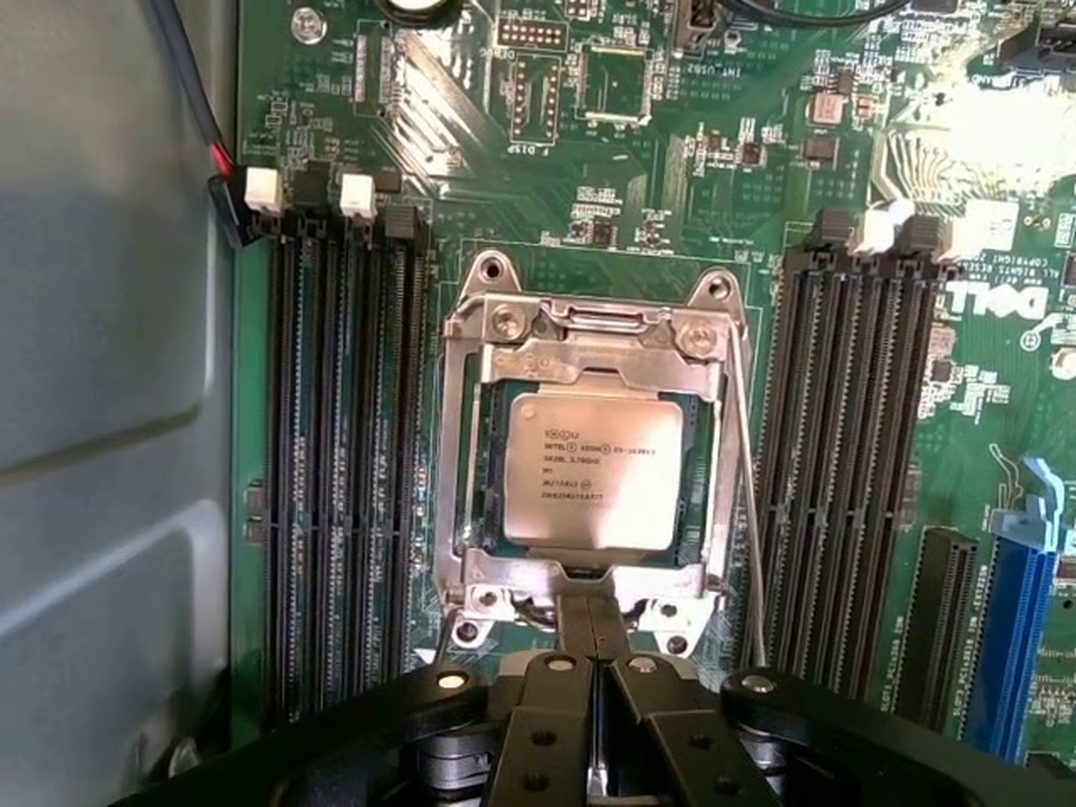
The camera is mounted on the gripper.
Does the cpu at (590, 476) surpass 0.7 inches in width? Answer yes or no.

yes

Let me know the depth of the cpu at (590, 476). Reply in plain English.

The depth of the cpu at (590, 476) is 16 centimetres.

